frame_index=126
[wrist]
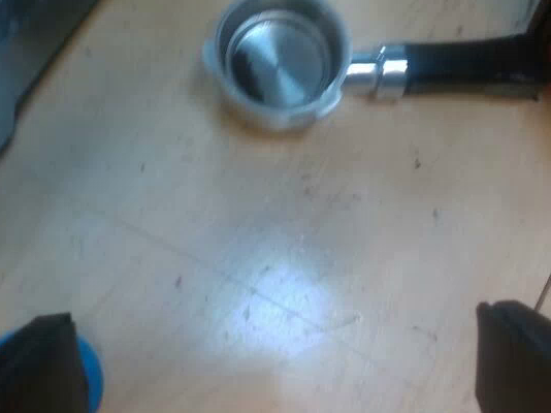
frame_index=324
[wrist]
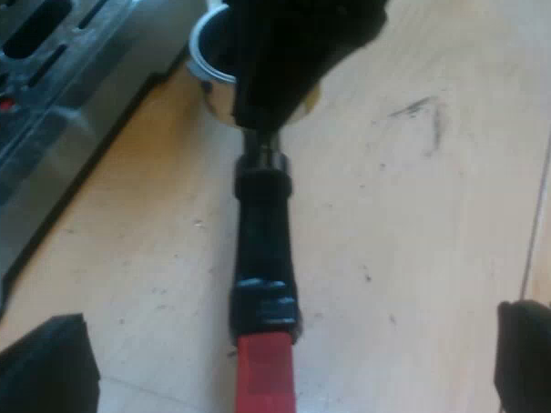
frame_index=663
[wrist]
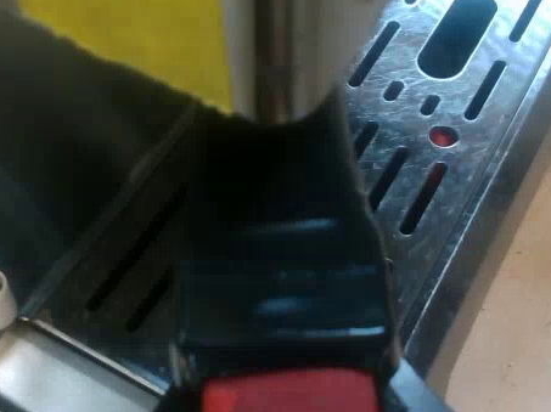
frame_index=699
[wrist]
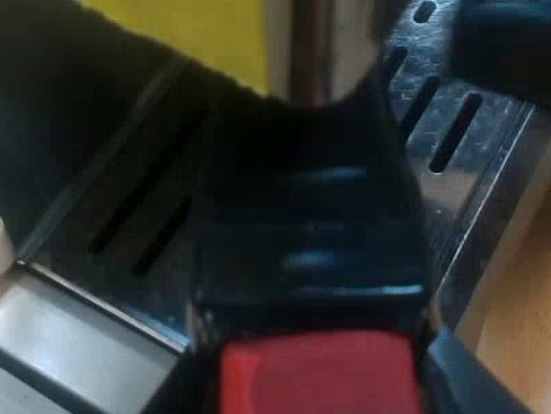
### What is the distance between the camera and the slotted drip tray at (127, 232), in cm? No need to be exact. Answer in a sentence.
The camera sees the slotted drip tray at (127, 232) at a depth of 26 centimeters.

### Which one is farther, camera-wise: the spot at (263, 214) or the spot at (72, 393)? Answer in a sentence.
Comparing how far the spot at (263, 214) and the spot at (72, 393) are from the camera, the farther is the spot at (72, 393).

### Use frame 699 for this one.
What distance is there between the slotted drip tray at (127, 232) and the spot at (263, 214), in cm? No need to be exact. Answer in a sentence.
Measured point to point, the slotted drip tray at (127, 232) and the spot at (263, 214) are 18 centimeters apart.

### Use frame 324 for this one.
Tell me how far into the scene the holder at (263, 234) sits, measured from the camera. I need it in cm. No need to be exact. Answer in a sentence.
Along the camera's viewing axis, the holder at (263, 234) is 22 centimeters out.

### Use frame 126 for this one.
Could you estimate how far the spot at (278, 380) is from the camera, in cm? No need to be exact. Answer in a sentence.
The depth of the spot at (278, 380) is 27 centimeters.

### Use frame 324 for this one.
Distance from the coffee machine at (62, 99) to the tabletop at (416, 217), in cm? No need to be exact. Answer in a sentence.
The direct distance between the tabletop at (416, 217) and the coffee machine at (62, 99) works out to 21 centimeters.

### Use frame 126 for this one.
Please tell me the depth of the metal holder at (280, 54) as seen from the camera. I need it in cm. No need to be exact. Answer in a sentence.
The range from the camera to the metal holder at (280, 54) is 29 centimeters.

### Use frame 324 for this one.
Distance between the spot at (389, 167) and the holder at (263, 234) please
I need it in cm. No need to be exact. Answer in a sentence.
The distance separating the spot at (389, 167) and the holder at (263, 234) is roughly 15 centimeters.

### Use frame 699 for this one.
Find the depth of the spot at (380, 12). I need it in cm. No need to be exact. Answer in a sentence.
The z-distance from the camera to the spot at (380, 12) is 8 centimeters.

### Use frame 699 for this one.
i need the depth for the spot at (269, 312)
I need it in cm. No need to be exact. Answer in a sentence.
Measured from the camera, the spot at (269, 312) is 8 centimeters away.

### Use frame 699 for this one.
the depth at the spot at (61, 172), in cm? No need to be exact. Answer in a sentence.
Along the camera's viewing axis, the spot at (61, 172) is 25 centimeters out.

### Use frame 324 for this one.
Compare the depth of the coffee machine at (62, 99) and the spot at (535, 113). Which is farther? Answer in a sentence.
Between the spot at (535, 113) and the coffee machine at (62, 99), the one that lies farther from the camera is the spot at (535, 113).

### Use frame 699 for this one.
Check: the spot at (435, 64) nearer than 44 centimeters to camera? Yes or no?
yes

